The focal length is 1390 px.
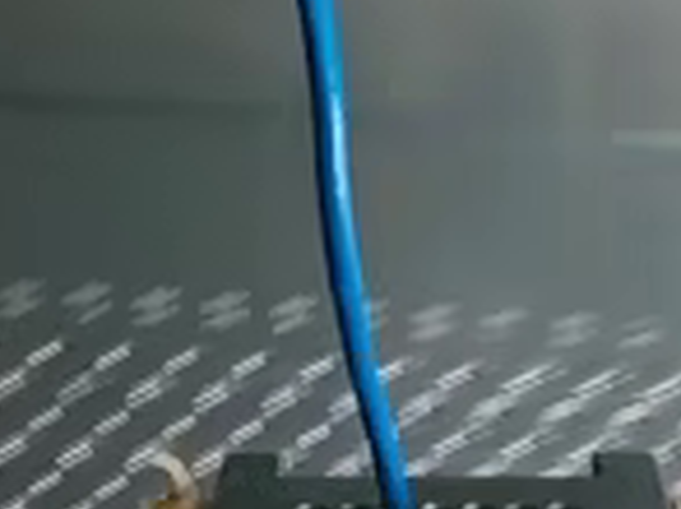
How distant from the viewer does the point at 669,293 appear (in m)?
0.38

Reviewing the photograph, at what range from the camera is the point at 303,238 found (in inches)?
15.48

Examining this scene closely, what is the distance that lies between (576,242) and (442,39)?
0.07m

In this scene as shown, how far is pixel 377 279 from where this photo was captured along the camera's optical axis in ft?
1.29

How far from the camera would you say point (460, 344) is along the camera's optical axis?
0.39 meters

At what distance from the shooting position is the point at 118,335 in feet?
1.33

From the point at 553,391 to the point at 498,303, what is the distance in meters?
0.03

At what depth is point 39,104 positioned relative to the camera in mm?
394

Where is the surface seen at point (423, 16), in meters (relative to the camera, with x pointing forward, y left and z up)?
(0.376, -0.022, 0.063)

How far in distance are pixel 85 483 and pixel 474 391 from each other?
0.12 m

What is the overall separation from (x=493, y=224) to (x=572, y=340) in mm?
40

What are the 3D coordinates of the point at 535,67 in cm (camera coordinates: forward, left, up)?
(37.5, -5.2, 5.0)

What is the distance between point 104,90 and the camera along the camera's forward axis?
0.39 meters

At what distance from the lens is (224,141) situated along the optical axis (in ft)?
1.28

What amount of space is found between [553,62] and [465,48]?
0.078 ft

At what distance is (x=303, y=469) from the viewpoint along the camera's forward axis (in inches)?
16.07

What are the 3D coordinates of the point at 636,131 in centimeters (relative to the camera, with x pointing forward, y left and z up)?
(37.5, -8.0, 3.3)

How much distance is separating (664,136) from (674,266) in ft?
0.12
